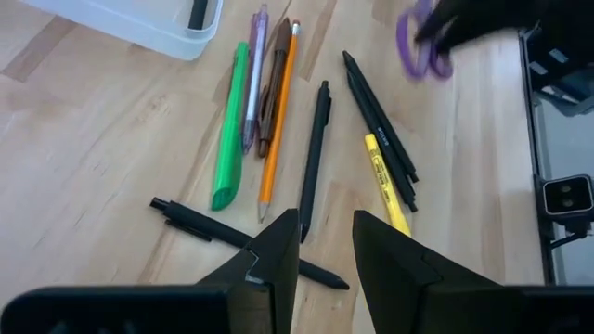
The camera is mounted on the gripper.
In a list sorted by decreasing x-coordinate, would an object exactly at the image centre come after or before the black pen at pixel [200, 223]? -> Before
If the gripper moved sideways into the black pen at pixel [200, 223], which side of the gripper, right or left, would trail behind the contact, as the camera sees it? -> Right
